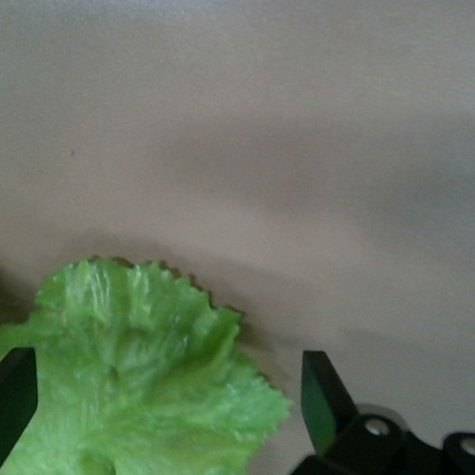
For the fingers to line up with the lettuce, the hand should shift 0.4 inches left.
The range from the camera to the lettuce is 6.9 inches.
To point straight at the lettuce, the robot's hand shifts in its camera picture down.
